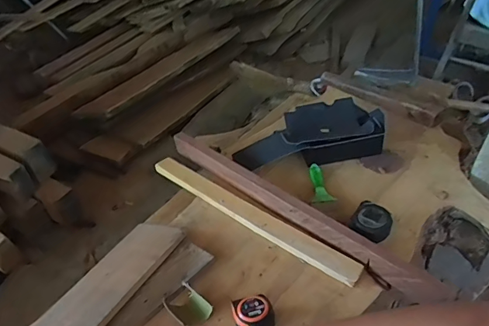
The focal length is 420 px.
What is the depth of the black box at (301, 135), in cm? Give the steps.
Endpoints: (232, 154), (385, 128)
True size ≈ 38.6 cm
Size in pixels = √((385 - 232)² + (154 - 128)²) = 155 px
Distance = focal length × true size / size in pixels = 420 × 38.6 / 155 = 104.6 cm
